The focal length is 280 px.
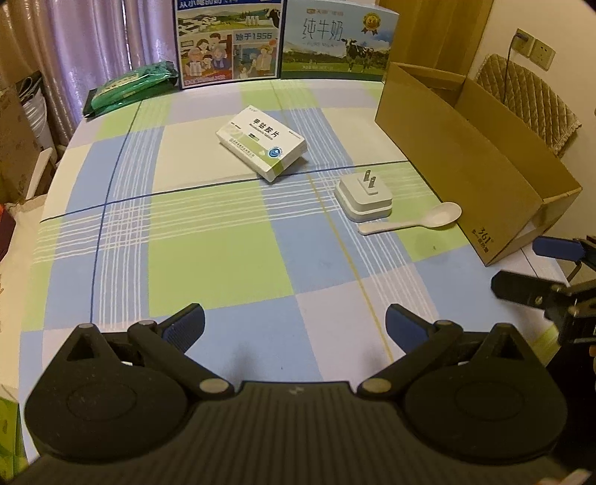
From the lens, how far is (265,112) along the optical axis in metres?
0.467

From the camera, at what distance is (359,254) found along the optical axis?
0.307 metres

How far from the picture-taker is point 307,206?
13.55 inches

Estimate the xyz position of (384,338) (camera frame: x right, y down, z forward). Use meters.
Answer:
(0.086, 0.098, 0.250)

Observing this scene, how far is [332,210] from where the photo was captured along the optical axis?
343 mm

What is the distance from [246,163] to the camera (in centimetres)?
38.0

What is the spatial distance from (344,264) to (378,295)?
5.0 cm

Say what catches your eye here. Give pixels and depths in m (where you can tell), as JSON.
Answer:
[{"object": "padded chair", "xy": [529, 100]}, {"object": "open cardboard box", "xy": [459, 156], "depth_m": 0.315}, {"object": "green packet", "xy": [130, 86], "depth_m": 0.439}, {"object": "white plug adapter", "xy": [364, 195], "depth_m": 0.326}, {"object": "white spoon", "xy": [441, 216], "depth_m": 0.338}]

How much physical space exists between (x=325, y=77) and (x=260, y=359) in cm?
61.0

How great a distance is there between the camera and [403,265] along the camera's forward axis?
30.3 centimetres

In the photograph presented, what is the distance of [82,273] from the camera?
253 mm

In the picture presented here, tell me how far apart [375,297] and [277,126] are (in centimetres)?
25.7

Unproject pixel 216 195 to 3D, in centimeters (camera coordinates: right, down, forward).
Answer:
(-10.1, -5.5, 34.0)

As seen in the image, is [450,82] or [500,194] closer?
[500,194]

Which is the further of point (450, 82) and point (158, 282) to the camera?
point (450, 82)

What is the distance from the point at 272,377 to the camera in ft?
0.724

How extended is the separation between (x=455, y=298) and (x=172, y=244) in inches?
13.05

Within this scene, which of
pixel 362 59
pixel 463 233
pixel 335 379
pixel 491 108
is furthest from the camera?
pixel 362 59
